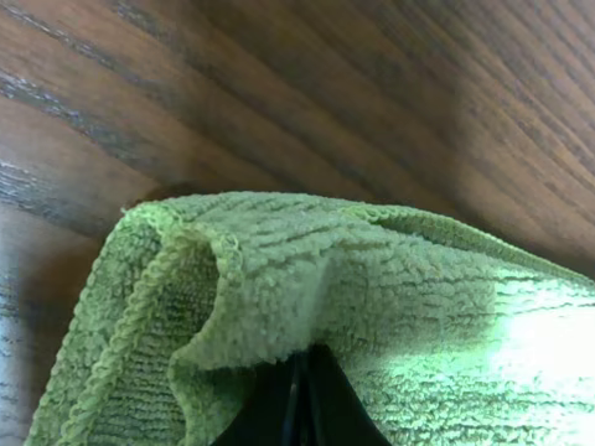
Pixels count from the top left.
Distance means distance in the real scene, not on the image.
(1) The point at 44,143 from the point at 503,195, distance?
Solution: 11.7 cm
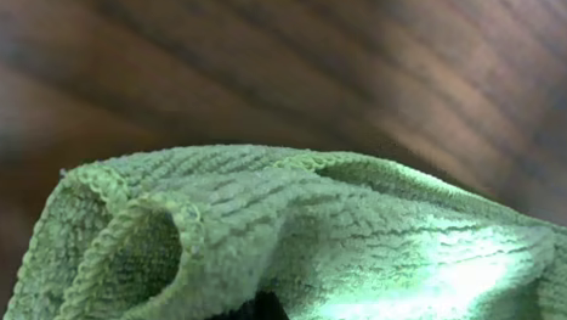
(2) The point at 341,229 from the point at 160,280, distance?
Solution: 4.3 cm
